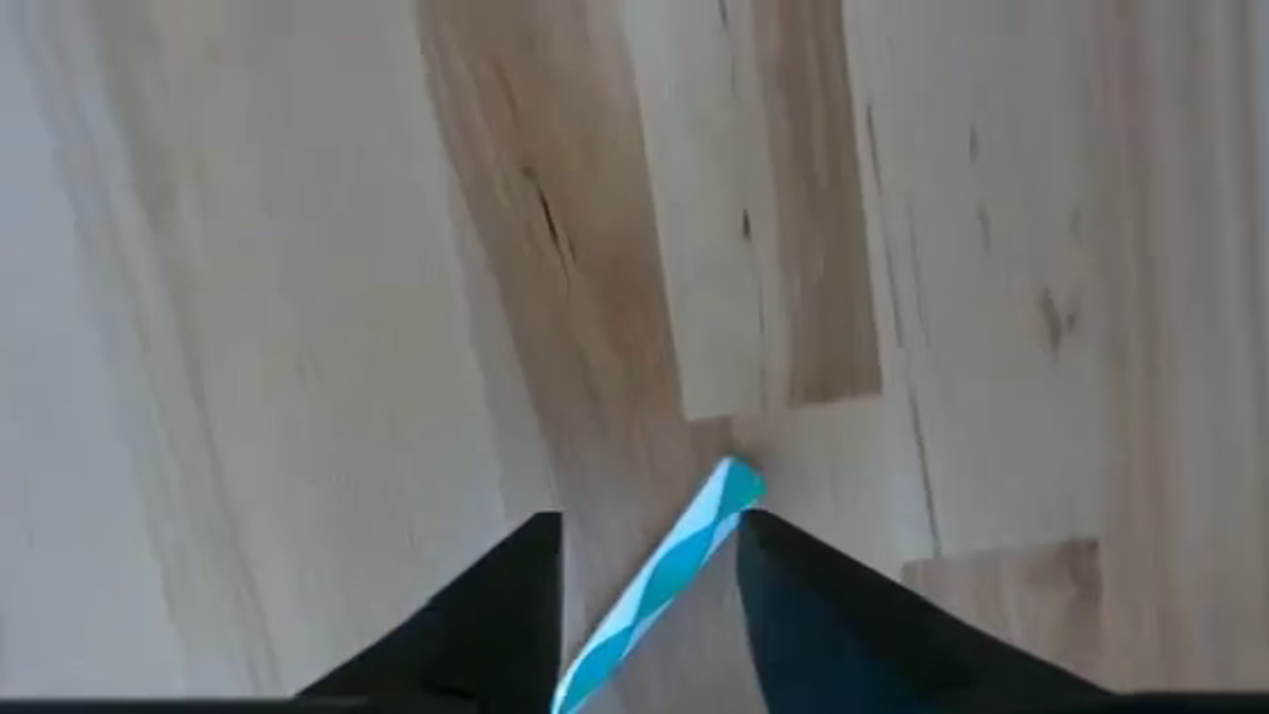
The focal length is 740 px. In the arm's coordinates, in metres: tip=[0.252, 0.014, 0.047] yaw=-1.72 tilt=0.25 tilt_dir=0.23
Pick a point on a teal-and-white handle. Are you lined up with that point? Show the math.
Teal-and-white handle: pixel (730, 493)
Spot straight below the gripper: (661, 477)
Offset right in the image ≈ 0.014 m
Offset up in the image ≈ -0.002 m
Image right, in the arm's axes = (cos(yaw), sin(yaw)) = (cos(-1.72), sin(-1.72)) = (-0.149, -0.989)
Image up, in the arm's axes = (-sin(yaw), cos(yaw)) = (0.989, -0.149)
Move = offset right × image right + offset up × image up = 0.014 × (-0.149, -0.989) + (-0.002) × (0.989, -0.149) = (-0.004, -0.014) m
New position = tip + move = (0.252, 0.014) + (-0.004, -0.014) = (0.248, 0.000) m
Length of the move = √((-0.004)² + (-0.014)²) = 0.015 m
Lined up (within 0.02 m)? 0.015 < 0.02, so yes
